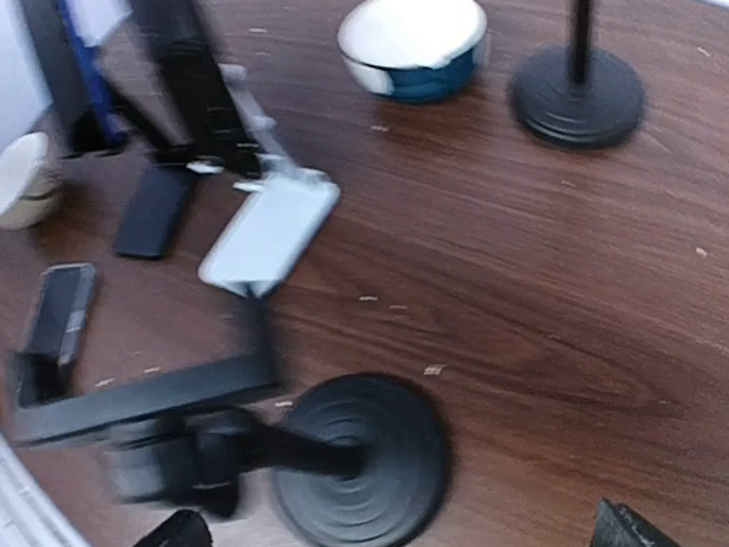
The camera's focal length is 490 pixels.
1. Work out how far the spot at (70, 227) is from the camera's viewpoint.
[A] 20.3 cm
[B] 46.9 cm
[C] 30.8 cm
B
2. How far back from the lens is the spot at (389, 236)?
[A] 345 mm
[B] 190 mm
A
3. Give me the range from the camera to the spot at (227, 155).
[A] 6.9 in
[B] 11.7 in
B
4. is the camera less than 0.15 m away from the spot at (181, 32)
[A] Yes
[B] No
B
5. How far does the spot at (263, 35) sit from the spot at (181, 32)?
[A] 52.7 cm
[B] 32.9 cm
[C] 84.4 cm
B
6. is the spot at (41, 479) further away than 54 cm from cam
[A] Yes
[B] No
B
